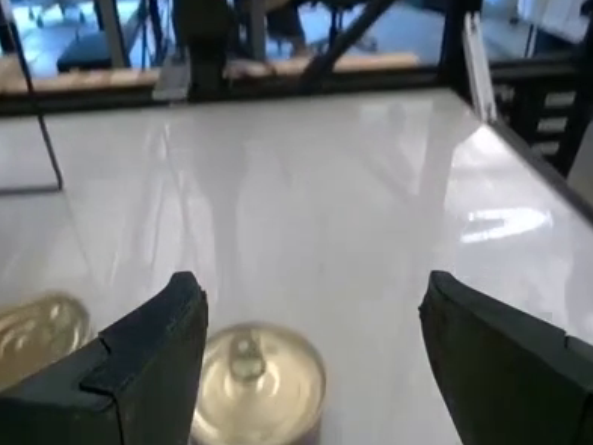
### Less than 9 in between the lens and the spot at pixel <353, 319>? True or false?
false

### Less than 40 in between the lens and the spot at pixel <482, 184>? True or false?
true

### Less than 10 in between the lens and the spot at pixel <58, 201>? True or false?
false

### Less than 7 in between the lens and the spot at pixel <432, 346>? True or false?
true

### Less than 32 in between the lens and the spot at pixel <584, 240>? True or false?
true

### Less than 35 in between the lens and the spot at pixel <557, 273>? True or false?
true

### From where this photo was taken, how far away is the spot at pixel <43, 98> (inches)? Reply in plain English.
The spot at pixel <43, 98> has a depth from the camera of 28.0 in.

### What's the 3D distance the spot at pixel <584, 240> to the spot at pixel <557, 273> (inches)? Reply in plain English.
Measured point to point, the spot at pixel <584, 240> and the spot at pixel <557, 273> are 2.4 in apart.

